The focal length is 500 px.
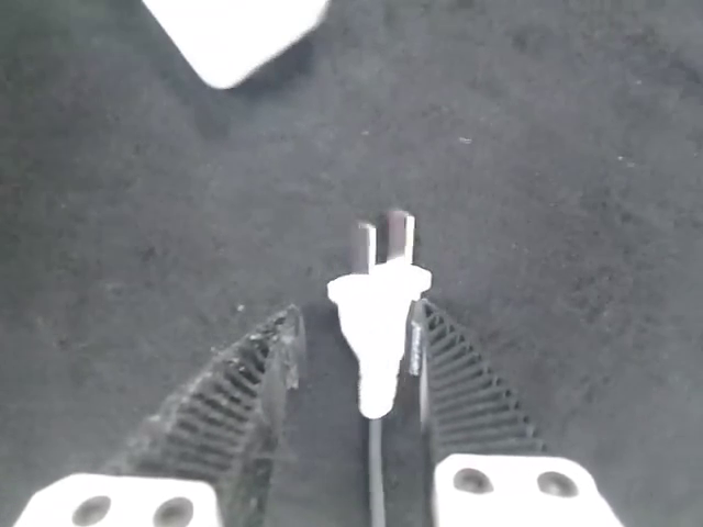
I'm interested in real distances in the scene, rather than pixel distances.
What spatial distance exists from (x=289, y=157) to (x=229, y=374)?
5.0 cm

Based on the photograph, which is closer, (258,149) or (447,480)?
(447,480)

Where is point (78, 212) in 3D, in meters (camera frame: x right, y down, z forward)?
(-0.059, -0.010, 0.111)

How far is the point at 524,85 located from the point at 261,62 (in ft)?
0.205

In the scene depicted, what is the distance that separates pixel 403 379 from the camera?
0.131m

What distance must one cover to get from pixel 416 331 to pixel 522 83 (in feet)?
0.212

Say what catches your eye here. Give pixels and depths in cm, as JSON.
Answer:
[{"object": "small white two-prong plug", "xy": [377, 313], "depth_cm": 11.5}]

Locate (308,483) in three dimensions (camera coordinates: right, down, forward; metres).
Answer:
(-0.010, 0.060, 0.133)

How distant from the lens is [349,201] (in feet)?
0.393

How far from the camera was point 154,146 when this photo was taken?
111mm

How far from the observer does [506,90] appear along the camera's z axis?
12.0cm

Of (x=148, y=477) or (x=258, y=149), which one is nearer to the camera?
(x=148, y=477)

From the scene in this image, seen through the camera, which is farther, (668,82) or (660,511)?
(660,511)

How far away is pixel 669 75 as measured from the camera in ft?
0.414

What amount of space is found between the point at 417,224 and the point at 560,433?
7.4 cm

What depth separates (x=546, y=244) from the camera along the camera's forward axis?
0.426ft

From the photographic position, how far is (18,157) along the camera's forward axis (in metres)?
0.107

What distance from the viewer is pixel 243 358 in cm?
10.3
